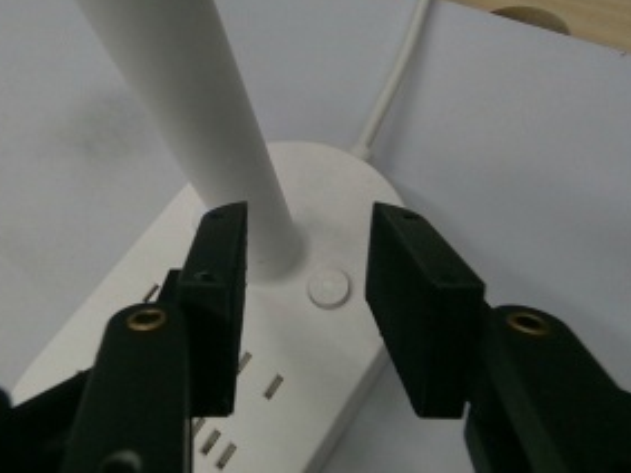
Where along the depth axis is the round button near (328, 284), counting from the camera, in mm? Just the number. 157
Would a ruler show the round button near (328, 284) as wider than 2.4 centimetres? No.
